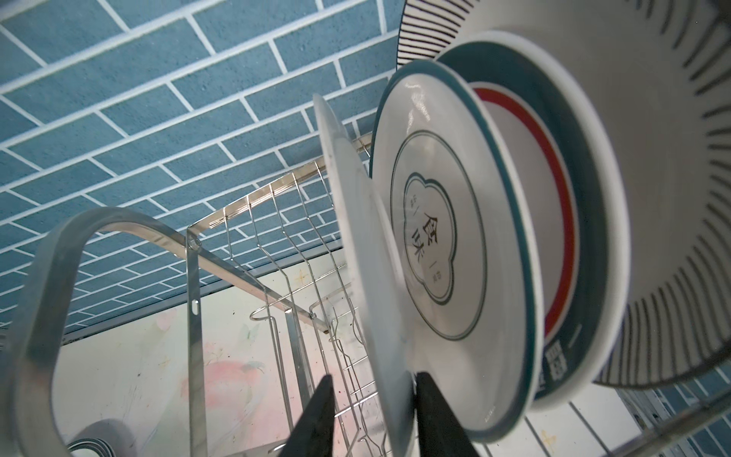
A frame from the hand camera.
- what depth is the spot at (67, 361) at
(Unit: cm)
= 60.4
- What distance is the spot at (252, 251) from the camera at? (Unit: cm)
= 60.1
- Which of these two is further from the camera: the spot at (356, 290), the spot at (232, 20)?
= spot at (232, 20)
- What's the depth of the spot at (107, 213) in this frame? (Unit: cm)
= 16.0
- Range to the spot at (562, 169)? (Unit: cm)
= 8.9
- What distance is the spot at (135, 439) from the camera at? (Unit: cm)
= 48.6
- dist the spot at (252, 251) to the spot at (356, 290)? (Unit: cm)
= 59.6
